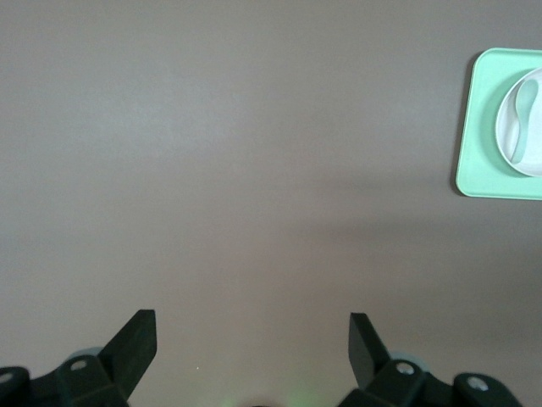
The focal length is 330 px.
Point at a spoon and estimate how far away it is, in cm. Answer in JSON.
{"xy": [528, 92], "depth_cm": 59.4}
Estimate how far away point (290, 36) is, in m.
0.580
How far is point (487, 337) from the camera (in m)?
0.692
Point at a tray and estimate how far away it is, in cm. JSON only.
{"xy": [486, 175], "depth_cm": 62.7}
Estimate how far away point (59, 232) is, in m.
0.639
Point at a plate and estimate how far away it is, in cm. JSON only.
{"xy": [506, 125], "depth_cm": 60.8}
